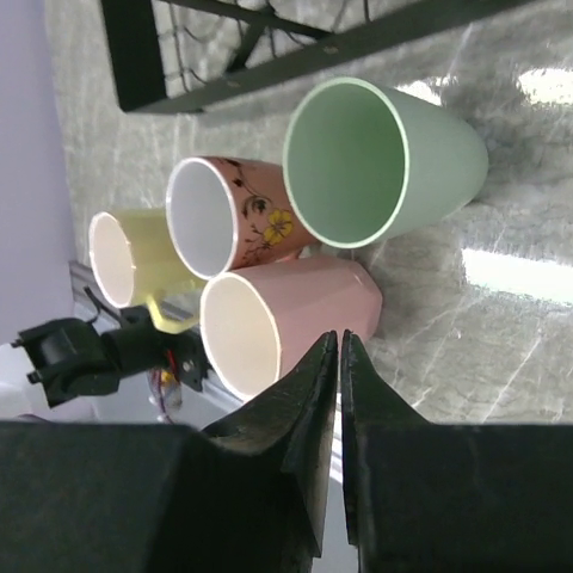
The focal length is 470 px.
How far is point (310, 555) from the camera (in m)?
0.08
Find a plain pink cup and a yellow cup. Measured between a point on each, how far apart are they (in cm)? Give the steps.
Plain pink cup: at (313, 295), depth ≈ 29.0 cm
Yellow cup: at (137, 267), depth ≈ 36.9 cm
Offset in the image plane ≈ 14.7 cm
Depth offset = 36.9 - 29.0 = 7.9 cm
Straight-line distance = √(offset in the image plane² + depth offset²) = √(14.7² + 7.9²) = 16.7 cm
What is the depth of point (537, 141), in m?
0.26
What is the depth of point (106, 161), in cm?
61.3
